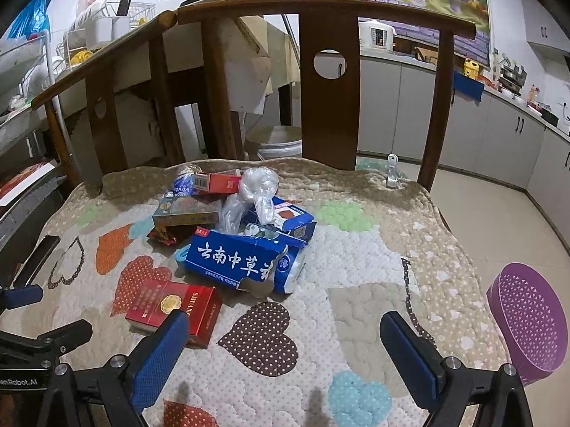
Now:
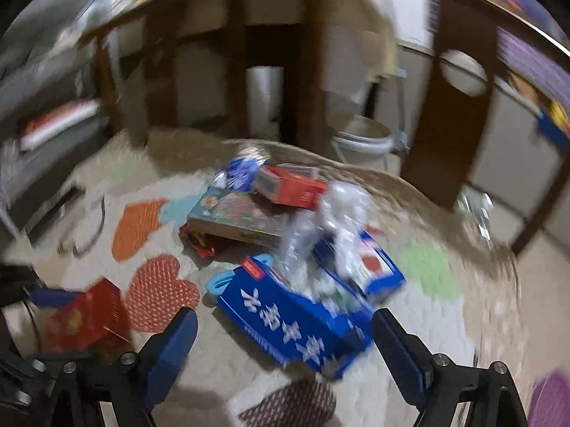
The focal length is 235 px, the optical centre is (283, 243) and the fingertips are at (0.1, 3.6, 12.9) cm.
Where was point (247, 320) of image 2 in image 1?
[205, 266]
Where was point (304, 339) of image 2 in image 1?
[244, 260]
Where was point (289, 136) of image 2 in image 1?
[214, 156]
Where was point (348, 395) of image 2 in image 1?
[297, 307]
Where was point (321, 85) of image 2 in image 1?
[230, 108]
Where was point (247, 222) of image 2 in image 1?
[193, 210]
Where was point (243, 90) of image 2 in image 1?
[173, 128]
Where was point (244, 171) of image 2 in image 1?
[186, 186]
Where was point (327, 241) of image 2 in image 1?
[252, 210]
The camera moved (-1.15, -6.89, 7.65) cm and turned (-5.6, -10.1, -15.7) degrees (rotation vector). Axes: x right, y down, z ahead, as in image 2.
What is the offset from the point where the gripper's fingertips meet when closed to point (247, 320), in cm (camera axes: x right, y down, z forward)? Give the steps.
In image 1: (205, 266)
Lens distortion: small
With the camera's turn undone = (205, 266) rotated by (5.6, 10.1, 15.7) degrees = (248, 227)
Disparity in y = 227 - 320 = -93 px
Pixels from centre = 227 - 243 = -16 px
Depth = (focal length × move down - pixels from centre × move ahead) / disparity = (235 × (-6.89) - (-16) × 7.65) / (-93) = (-1619.15 - (-122.4)) / (-93) = -1496.75 / (-93) = 16.1 cm
Right of the camera ≈ -2.6 cm
Down from the camera ≈ 5.5 cm
Offset = (right, down, depth) - fingertips = (-2.6, 5.5, 16.1) - (0.1, 3.6, 12.9) = (-2.7, 1.9, 3.2) cm
Is that point where the fingertips would close? no
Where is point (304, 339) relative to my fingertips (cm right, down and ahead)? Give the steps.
In image 1: (244, 260)
Lens distortion: small
With the camera's turn undone = (244, 260) rotated by (5.6, 10.1, 15.7) degrees = (285, 232)
Disparity in y = 232 - 339 = -107 px
Pixels from centre = 232 - 243 = -11 px
Depth = (focal length × move down - pixels from centre × move ahead) / disparity = (235 × (-6.89) - (-11) × 7.65) / (-107) = (-1619.15 - (-84.15)) / (-107) = -1535 / (-107) = 14.3 cm
Right of the camera ≈ 1.3 cm
Down from the camera ≈ 6.2 cm
Offset = (right, down, depth) - fingertips = (1.3, 6.2, 14.3) - (0.1, 3.6, 12.9) = (1.2, 2.6, 1.4) cm
Is that point where the fingertips would close? no
